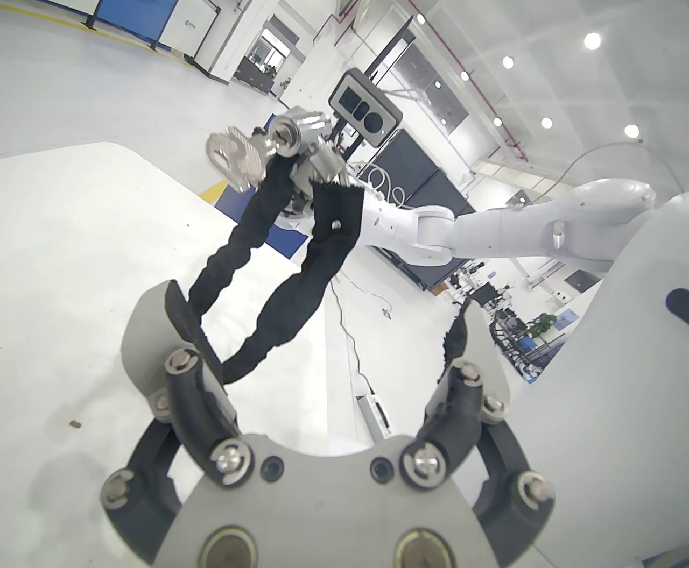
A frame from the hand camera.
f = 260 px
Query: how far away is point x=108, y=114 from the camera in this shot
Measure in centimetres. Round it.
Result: 169
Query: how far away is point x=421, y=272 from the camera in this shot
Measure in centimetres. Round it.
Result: 487
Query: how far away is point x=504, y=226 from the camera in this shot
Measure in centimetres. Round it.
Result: 44
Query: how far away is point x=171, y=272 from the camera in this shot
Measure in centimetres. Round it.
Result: 40
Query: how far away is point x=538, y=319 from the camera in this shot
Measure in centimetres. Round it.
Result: 493
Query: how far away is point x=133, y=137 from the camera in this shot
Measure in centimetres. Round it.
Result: 173
